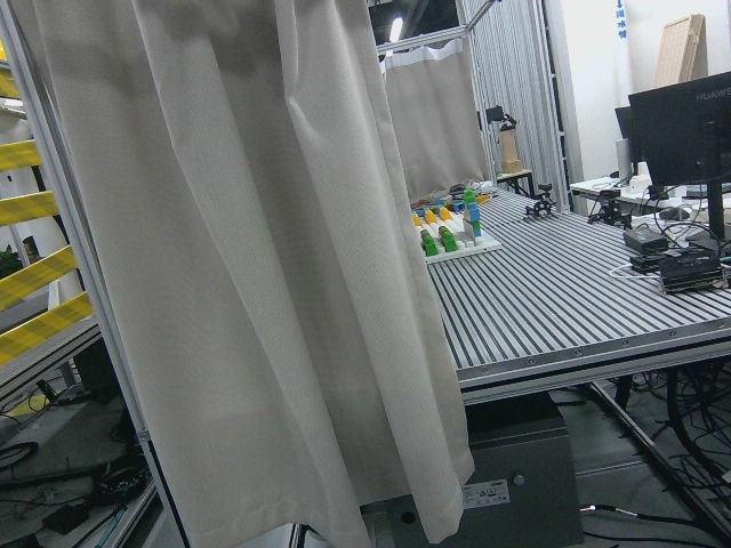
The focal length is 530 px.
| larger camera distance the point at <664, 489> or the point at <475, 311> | the point at <664, 489> |
